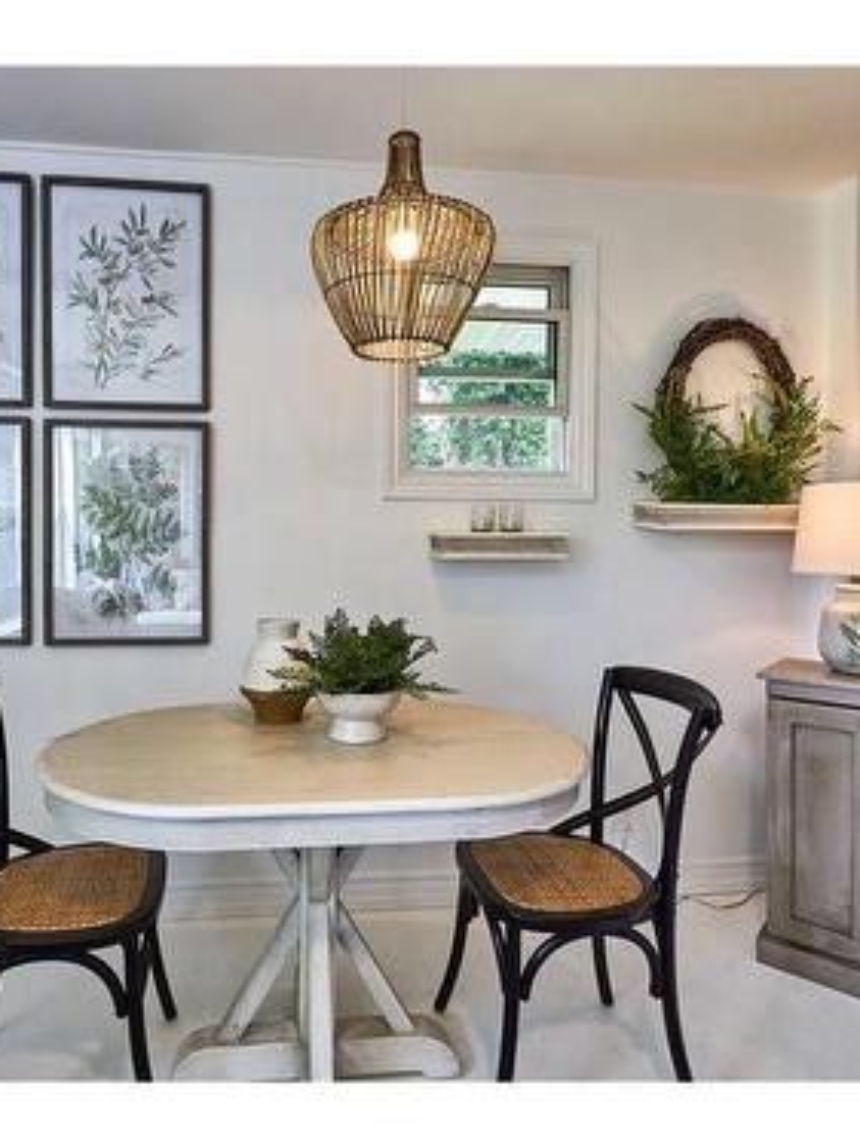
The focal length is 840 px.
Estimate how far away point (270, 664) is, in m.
2.08
